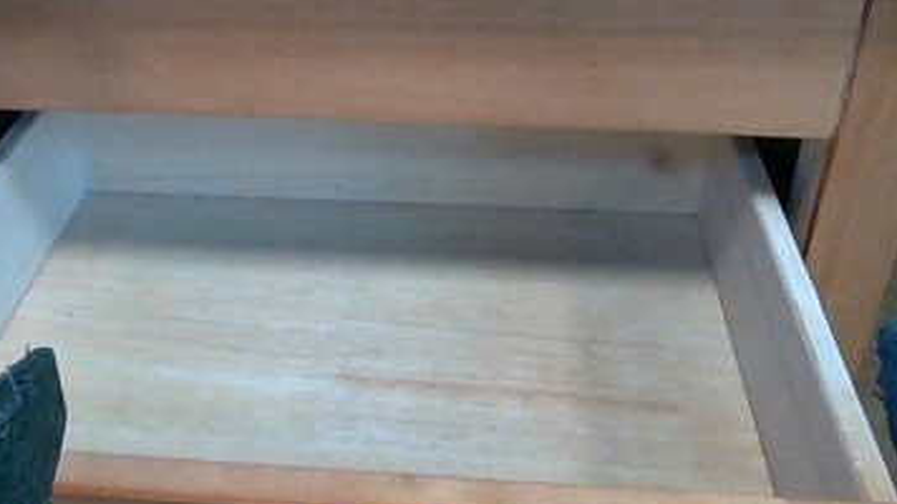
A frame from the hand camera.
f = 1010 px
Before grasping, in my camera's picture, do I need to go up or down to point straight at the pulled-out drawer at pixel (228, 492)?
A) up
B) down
B) down

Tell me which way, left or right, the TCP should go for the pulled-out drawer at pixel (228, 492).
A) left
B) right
A) left

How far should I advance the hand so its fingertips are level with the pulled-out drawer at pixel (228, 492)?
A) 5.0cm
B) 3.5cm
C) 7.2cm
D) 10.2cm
D) 10.2cm

